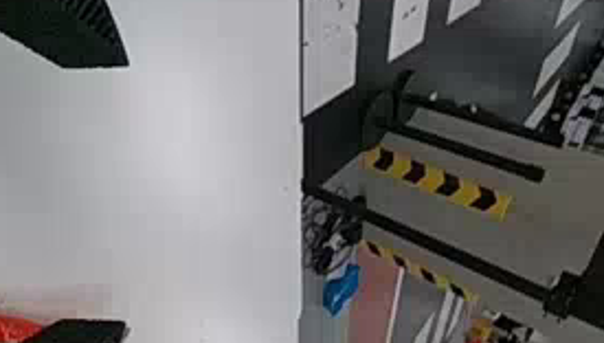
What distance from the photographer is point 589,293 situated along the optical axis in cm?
146.6

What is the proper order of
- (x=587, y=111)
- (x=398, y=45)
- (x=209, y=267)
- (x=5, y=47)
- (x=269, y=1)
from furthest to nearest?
(x=587, y=111)
(x=398, y=45)
(x=209, y=267)
(x=269, y=1)
(x=5, y=47)

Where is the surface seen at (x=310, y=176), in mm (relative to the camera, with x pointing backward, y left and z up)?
(-2288, -41, -28)

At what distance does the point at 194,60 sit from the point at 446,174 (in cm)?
218.9

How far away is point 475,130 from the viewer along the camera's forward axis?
2.978 m

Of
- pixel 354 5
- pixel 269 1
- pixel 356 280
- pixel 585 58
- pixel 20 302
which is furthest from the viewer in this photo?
pixel 585 58

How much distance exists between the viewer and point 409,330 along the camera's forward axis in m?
5.588

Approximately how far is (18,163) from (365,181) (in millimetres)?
2525

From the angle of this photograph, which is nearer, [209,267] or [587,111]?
[209,267]

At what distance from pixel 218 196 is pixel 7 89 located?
0.847 feet

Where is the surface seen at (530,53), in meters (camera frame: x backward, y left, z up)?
(-5.358, -2.534, 1.303)

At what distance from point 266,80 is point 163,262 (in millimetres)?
230

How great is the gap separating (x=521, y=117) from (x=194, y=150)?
21.822 feet

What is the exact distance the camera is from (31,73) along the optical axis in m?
0.330

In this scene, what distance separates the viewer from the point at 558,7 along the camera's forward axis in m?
5.697

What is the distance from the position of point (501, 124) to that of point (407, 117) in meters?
0.573

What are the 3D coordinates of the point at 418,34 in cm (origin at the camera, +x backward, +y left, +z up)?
(-269.7, -64.8, 76.4)

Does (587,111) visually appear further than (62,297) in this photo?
Yes

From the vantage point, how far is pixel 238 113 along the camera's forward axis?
52.0cm

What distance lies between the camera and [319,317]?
308.2 centimetres

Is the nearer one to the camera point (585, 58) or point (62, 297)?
point (62, 297)

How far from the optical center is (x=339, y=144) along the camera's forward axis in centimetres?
241.2

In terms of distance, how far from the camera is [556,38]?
6315mm
